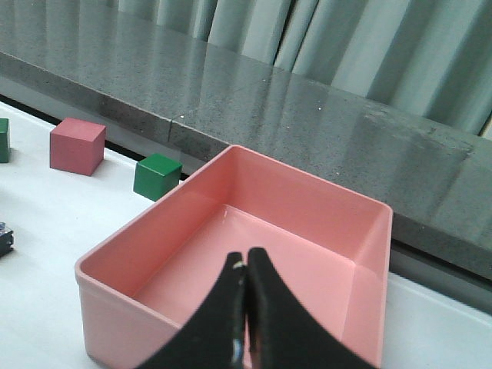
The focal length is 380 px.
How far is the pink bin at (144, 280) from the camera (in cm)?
37.8
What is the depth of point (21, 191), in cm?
50.9
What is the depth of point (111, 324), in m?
0.297
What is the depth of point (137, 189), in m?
0.565
